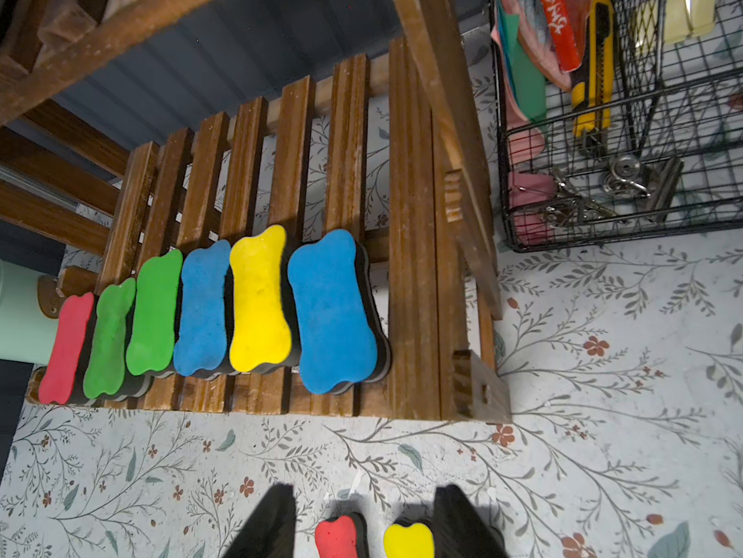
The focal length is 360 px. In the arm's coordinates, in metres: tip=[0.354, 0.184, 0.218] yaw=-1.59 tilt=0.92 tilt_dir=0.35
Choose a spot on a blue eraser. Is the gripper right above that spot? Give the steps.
Blue eraser: at (203, 340)
Where the gripper would land: (486, 469)
Offset right in the image ≈ -0.119 m
Offset up in the image ≈ 0.064 m
Image right, in the arm's axes = (cos(yaw), sin(yaw)) = (cos(-1.59), sin(-1.59)) = (-0.019, -1.000)
Image up, in the arm's axes = (-sin(yaw), cos(yaw)) = (1.000, -0.019)
Move = offset right * image right + offset up * image up = -0.119 * (-0.019, -1.000) + 0.064 * (1.000, -0.019) = (0.066, 0.118) m
Target = tip + move = (0.354, 0.184) + (0.066, 0.118) = (0.420, 0.302) m
Distance to move = sqrt(0.066^2 + 0.118^2) = 0.135 m
Lined up (within 0.02 m)? 0.135 >= 0.02, so no
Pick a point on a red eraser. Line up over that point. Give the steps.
Red eraser: at (75, 314)
Where the gripper would land: (486, 469)
Offset right in the image ≈ -0.245 m
Offset up in the image ≈ 0.093 m
Image right, in the arm's axes = (cos(yaw), sin(yaw)) = (cos(-1.59), sin(-1.59)) = (-0.019, -1.000)
Image up, in the arm's axes = (-sin(yaw), cos(yaw)) = (1.000, -0.019)
Move = offset right * image right + offset up * image up = -0.245 * (-0.019, -1.000) + 0.093 * (1.000, -0.019) = (0.098, 0.243) m
Target = tip + move = (0.354, 0.184) + (0.098, 0.243) = (0.452, 0.427) m
Distance to move = sqrt(0.098^2 + 0.243^2) = 0.262 m
Lined up before moving (within 0.02 m)? 0.262 >= 0.02, so no
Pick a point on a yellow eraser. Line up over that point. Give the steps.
Yellow eraser: at (263, 343)
Where the gripper would land: (486, 469)
Offset right in the image ≈ -0.076 m
Offset up in the image ≈ 0.058 m
Image right, in the arm's axes = (cos(yaw), sin(yaw)) = (cos(-1.59), sin(-1.59)) = (-0.019, -1.000)
Image up, in the arm's axes = (-sin(yaw), cos(yaw)) = (1.000, -0.019)
Move = offset right * image right + offset up * image up = -0.076 * (-0.019, -1.000) + 0.058 * (1.000, -0.019) = (0.059, 0.075) m
Target = tip + move = (0.354, 0.184) + (0.059, 0.075) = (0.413, 0.259) m
Distance to move = sqrt(0.059^2 + 0.075^2) = 0.095 m
Lined up before moving (within 0.02 m)? 0.095 >= 0.02, so no
